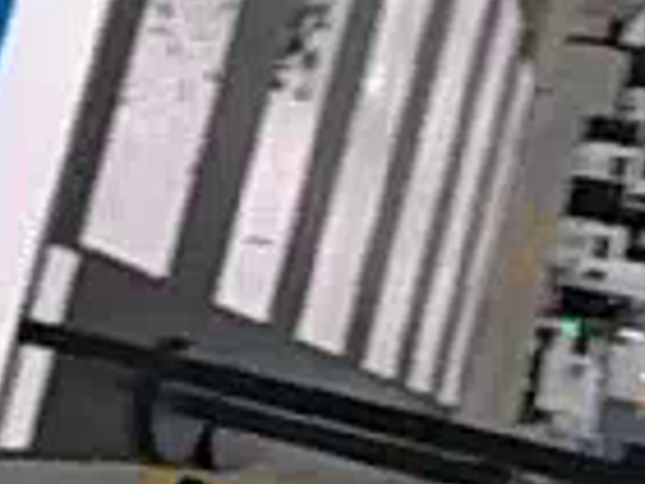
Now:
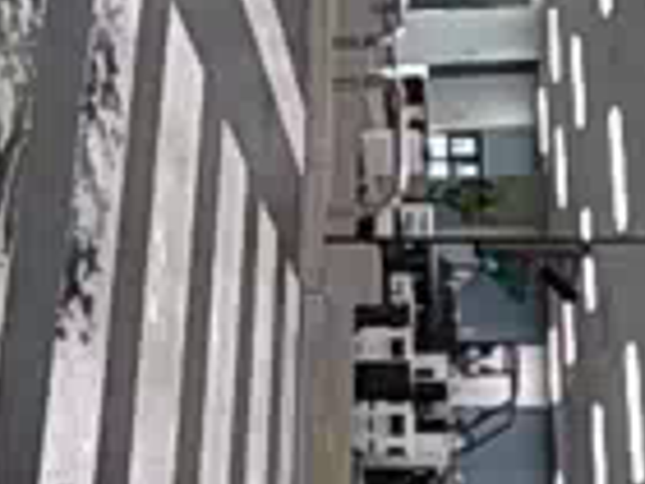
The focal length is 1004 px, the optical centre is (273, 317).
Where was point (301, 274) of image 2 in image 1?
[535, 71]
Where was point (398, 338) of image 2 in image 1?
[624, 158]
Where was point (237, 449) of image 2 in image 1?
[433, 238]
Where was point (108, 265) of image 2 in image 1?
[337, 23]
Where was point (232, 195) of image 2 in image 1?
out of view
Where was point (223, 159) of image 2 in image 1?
out of view
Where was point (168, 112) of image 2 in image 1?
out of view
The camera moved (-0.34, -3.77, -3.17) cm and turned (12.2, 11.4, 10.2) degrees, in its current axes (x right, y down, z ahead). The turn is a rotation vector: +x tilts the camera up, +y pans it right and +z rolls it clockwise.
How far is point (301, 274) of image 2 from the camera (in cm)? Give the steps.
Match in image 1: (535, 71)
Lens distortion: small
Corrected for the turn = (535, 71) rotated by (-12.2, -11.4, -10.2) degrees = (299, 270)
Disparity in y = 270 - 274 = -4 px, too small to triangulate
Depth by eye ≈ 701.7 cm
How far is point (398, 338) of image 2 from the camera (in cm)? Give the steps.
Match in image 1: (624, 158)
Lens distortion: small
Corrected for the turn = (624, 158) rotated by (-12.2, -11.4, -10.2) degrees = (396, 336)
Disparity in x = 396 - 398 = -2 px, too small to triangulate
Depth by eye ≈ 982.9 cm
